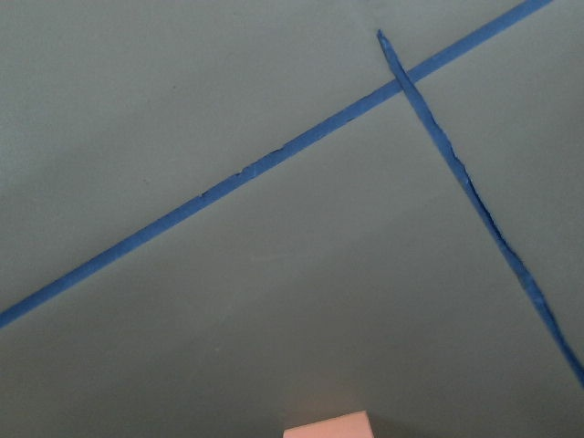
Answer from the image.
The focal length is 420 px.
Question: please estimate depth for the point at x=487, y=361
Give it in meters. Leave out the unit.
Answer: 0.298

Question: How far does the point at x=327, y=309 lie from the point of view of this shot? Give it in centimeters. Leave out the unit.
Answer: 30.2

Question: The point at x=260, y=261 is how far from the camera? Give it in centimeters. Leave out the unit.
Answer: 30.4

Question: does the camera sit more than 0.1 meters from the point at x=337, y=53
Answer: yes

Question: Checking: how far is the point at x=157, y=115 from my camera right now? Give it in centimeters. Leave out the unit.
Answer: 30.8

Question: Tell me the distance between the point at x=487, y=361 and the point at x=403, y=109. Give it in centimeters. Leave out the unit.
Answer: 18.8

